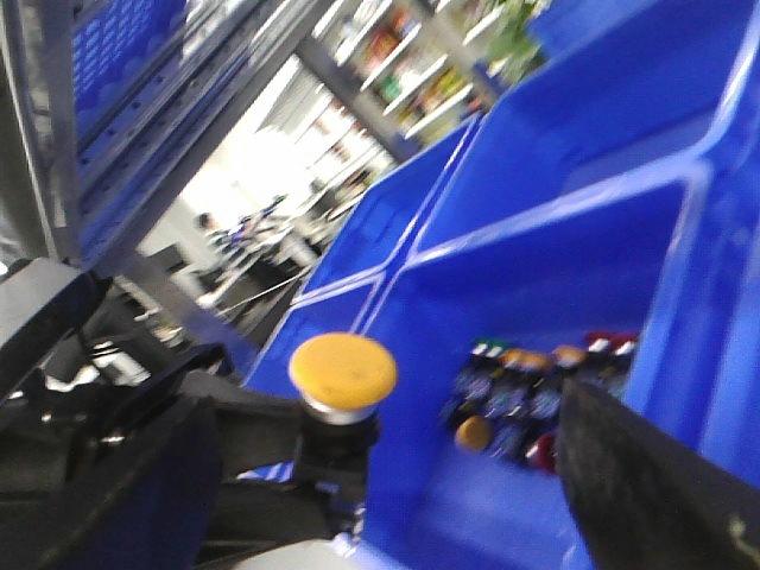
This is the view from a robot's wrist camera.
> Which way is the yellow button at [341, 368], left or right of the gripper jaws?
[A] right [B] left
B
> Estimate depth: the yellow button at [341, 368].
[A] 13.7 in [B] 8.0 in
B
